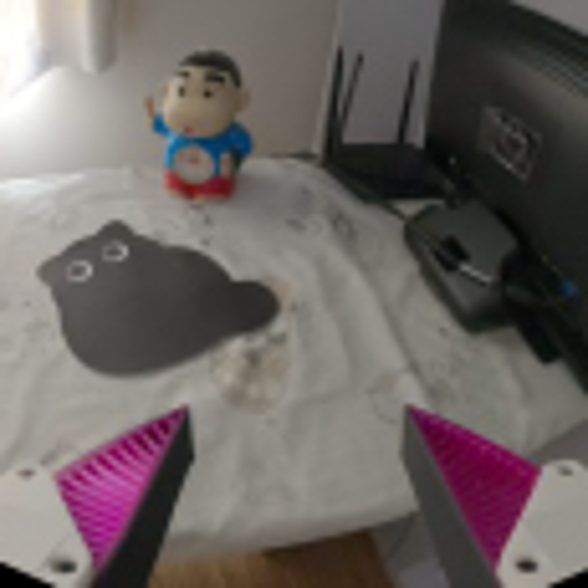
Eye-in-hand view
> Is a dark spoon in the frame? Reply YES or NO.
NO.
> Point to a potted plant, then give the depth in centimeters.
I don't see a potted plant.
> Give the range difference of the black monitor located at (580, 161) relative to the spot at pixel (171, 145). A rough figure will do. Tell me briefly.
-23 cm.
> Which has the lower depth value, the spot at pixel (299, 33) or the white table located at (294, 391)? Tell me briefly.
The closer one is the white table located at (294, 391).
